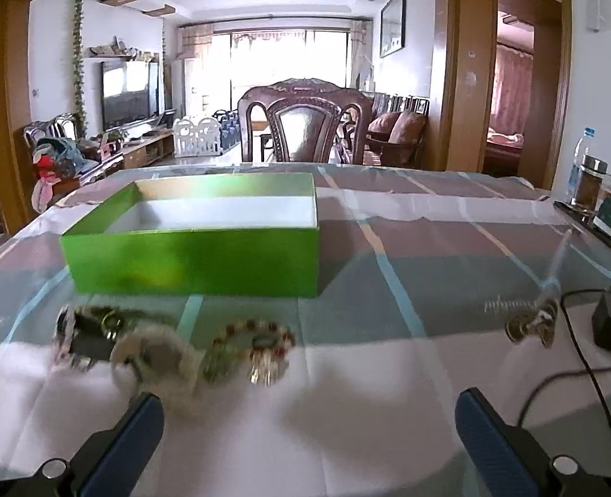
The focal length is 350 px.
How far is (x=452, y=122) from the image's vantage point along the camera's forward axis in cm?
210.6

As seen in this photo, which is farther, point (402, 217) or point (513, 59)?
point (513, 59)

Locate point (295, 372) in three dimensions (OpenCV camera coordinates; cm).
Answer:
(-0.8, 9.3, 25.1)

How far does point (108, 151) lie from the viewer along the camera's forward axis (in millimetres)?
3257

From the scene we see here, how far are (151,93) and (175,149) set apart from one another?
3.736ft

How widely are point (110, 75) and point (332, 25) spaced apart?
11.984 feet

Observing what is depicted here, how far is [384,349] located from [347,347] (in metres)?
0.031

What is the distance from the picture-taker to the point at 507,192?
735 mm

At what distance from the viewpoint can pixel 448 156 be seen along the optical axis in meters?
2.200

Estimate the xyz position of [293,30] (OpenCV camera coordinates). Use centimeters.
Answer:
(-21.2, -378.1, 519.0)

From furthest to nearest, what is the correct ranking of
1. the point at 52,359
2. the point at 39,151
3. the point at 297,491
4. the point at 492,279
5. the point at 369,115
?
the point at 39,151, the point at 369,115, the point at 492,279, the point at 52,359, the point at 297,491

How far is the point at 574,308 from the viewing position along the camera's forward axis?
0.324 m

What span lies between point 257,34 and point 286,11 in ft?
2.197

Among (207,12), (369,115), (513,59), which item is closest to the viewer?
(369,115)

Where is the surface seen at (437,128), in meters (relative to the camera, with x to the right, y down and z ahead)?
(0.911, -0.865, 2.238)

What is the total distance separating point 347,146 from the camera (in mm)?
1151

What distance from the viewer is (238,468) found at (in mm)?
175

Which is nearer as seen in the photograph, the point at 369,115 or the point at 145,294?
the point at 145,294

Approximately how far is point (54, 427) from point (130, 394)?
71mm

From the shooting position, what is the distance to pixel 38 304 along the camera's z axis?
315 mm

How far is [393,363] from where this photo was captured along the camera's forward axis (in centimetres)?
25.9

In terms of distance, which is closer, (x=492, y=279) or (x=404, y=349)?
(x=404, y=349)

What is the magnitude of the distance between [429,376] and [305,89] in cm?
107.3
